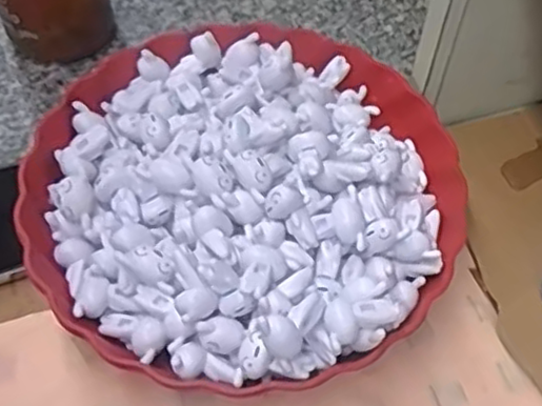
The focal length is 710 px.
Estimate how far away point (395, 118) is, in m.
0.38
